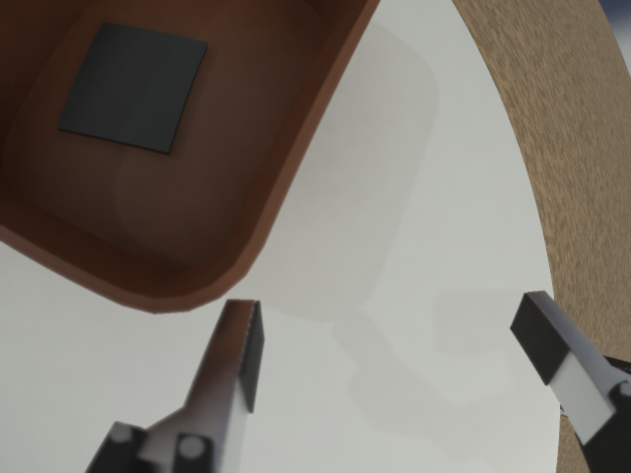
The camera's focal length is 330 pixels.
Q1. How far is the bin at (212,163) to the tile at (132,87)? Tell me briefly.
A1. About 52 millimetres, straight-line.

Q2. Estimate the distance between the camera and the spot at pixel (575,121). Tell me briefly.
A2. Depth: 1413 millimetres.

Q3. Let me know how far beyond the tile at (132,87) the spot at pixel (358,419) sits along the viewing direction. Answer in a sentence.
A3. That's about 53 millimetres.

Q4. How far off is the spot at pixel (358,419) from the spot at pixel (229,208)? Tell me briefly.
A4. Close to 140 millimetres.

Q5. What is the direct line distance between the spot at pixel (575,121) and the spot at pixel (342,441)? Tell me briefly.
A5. Looks like 2122 millimetres.

